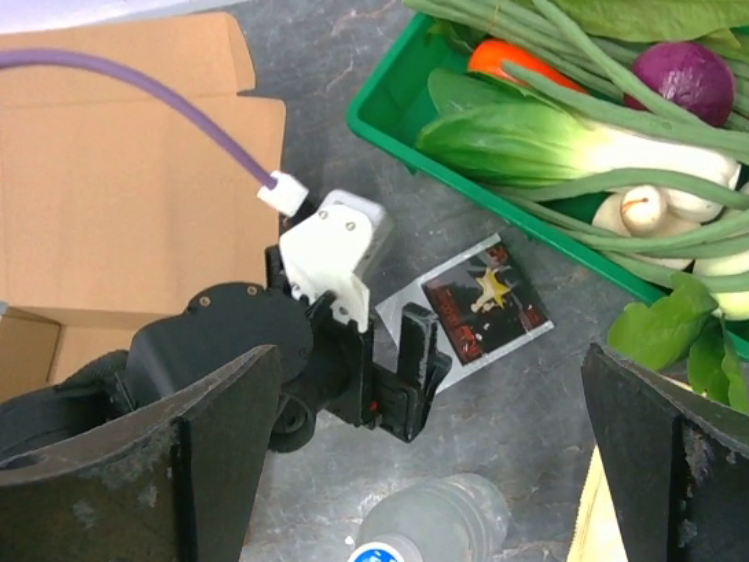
(1) Can you tell how far the dark printed card is from the camera? Report lengths in inches. Digits only.
Solution: 17.6
(2) Does the TCP fall short of the cardboard at (129, 215) after 14 inches along its heading?
Solution: no
(3) distance from fingertips to the green tray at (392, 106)? Report lengths in inches. Digits only.
Solution: 15.1
(4) Need the left-right offset of the cardboard at (129, 215) wrt the fingertips. Report lengths in inches. Digits only. Count right as positive.
Solution: -10.3
(5) Estimate how far the dark printed card sits to the left or right of the gripper tips. Report lengths in inches. Digits only. Count right as positive.
Solution: 1.8
